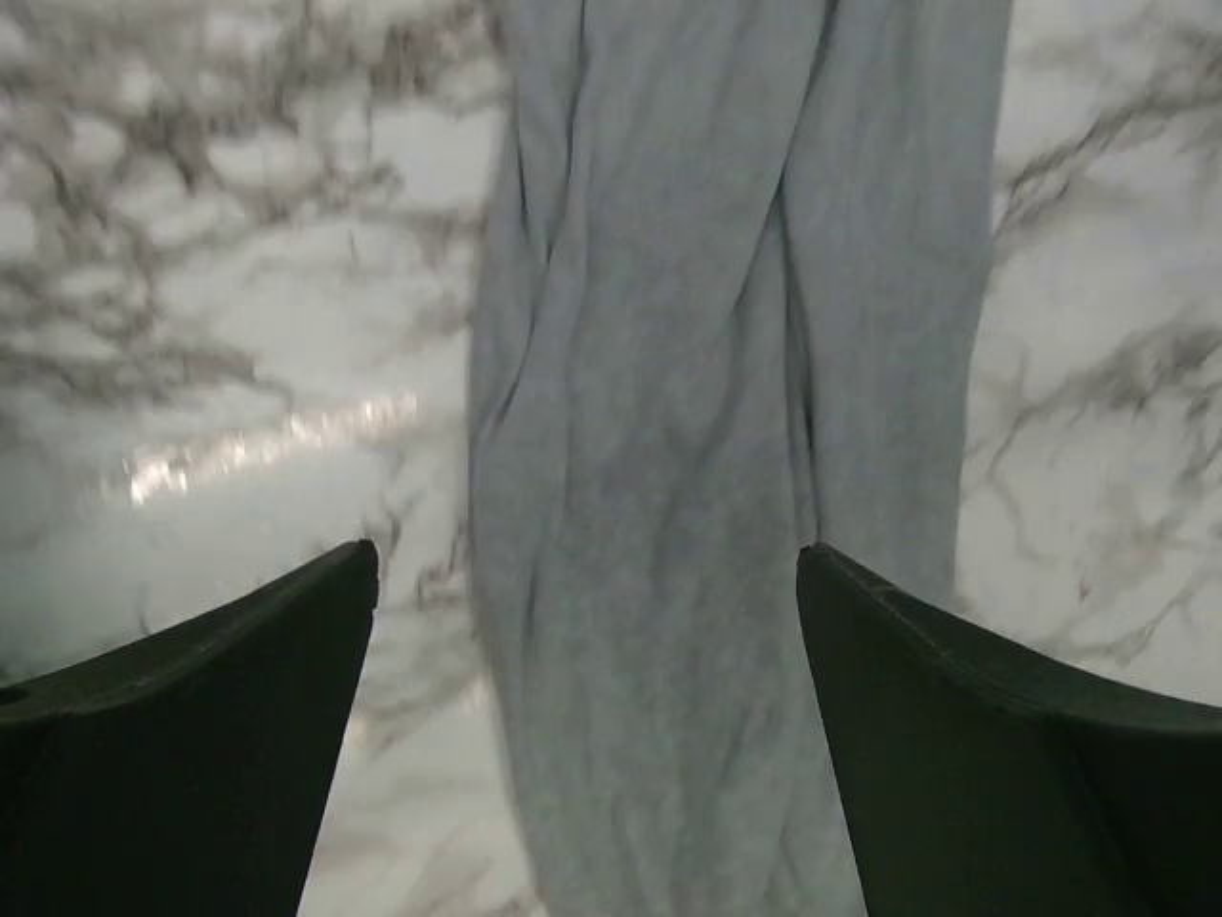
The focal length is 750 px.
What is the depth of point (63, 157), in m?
0.259
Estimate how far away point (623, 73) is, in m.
0.301
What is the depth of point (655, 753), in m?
0.309
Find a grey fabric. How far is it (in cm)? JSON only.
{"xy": [736, 258], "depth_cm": 31.2}
